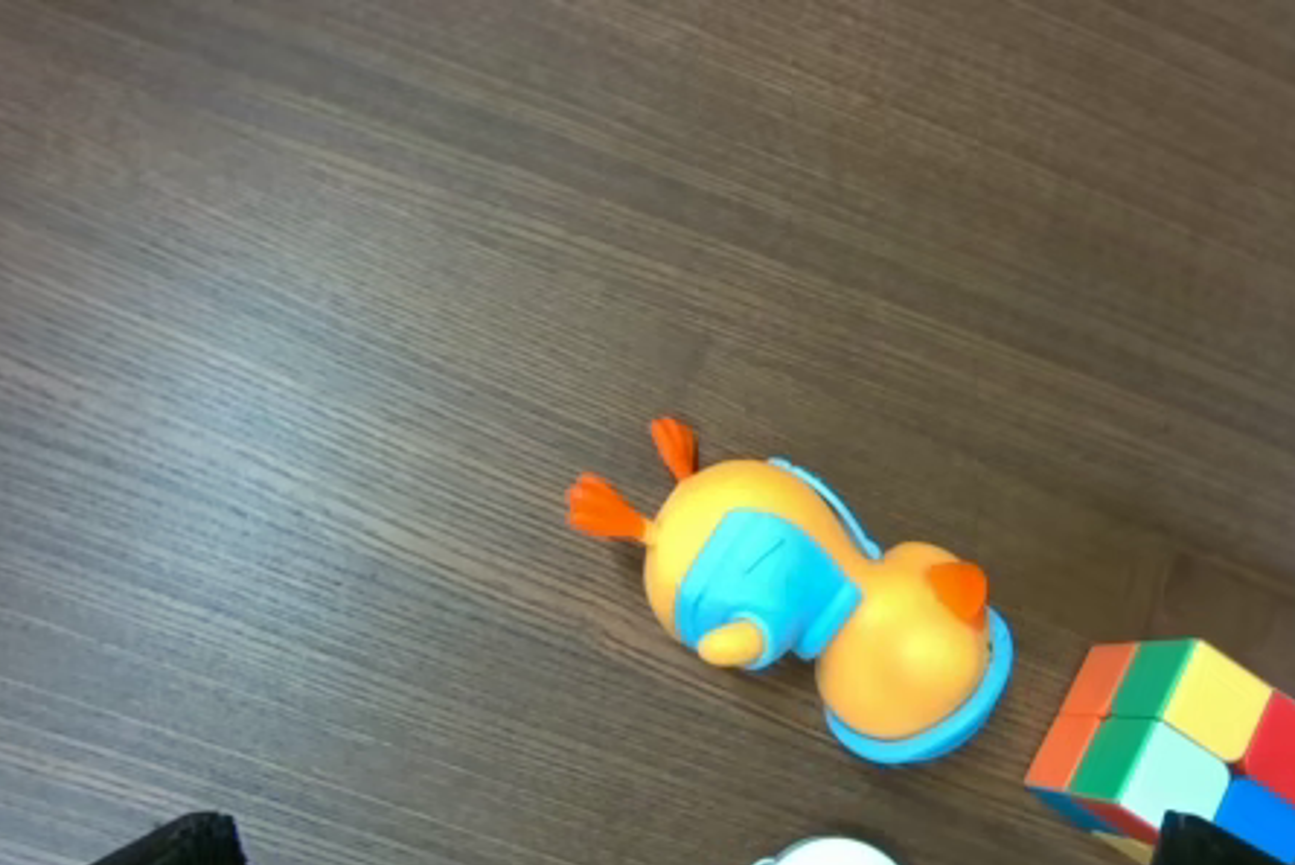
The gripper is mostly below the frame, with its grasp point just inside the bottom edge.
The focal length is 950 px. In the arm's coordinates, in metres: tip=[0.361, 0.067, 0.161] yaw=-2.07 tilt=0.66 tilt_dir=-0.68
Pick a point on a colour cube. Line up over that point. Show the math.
Colour cube: pixel (1180, 738)
Spot straight below the gripper: (606, 764)
Error right in the picture ≈ 0.142 m
Error up in the picture ≈ 0.009 m
Picture right, in the arm's axes = (cos(yaw), sin(yaw)) = (cos(-2.07), sin(-2.07)) = (-0.479, -0.878)
Picture up, in the arm's axes = (-sin(yaw), cos(yaw)) = (0.878, -0.479)
Move = error right * picture right + error up * picture up = 0.142 * (-0.479, -0.878) + 0.009 * (0.878, -0.479) = (-0.060, -0.129) m
New position = tip + move = (0.361, 0.067) + (-0.060, -0.129) = (0.301, -0.062) m
Distance to move = sqrt((-0.060)^2 + (-0.129)^2) = 0.142 m
Lined up to begin with (within 0.02 m)? 0.142 >= 0.02, so no
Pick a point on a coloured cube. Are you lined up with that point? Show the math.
Coloured cube: pixel (1290, 761)
Spot straight below the gripper: (606, 764)
Error right in the picture ≈ 0.173 m
Error up in the picture ≈ 0.003 m
Picture right, in the arm's axes = (cos(yaw), sin(yaw)) = (cos(-2.07), sin(-2.07)) = (-0.479, -0.878)
Picture up, in the arm's axes = (-sin(yaw), cos(yaw)) = (0.878, -0.479)
Move = error right * picture right + error up * picture up = 0.173 * (-0.479, -0.878) + 0.003 * (0.878, -0.479) = (-0.080, -0.153) m
New position = tip + move = (0.361, 0.067) + (-0.080, -0.153) = (0.281, -0.086) m
Distance to move = sqrt((-0.080)^2 + (-0.153)^2) = 0.173 m
Lined up (within 0.02 m)? 0.173 >= 0.02, so no
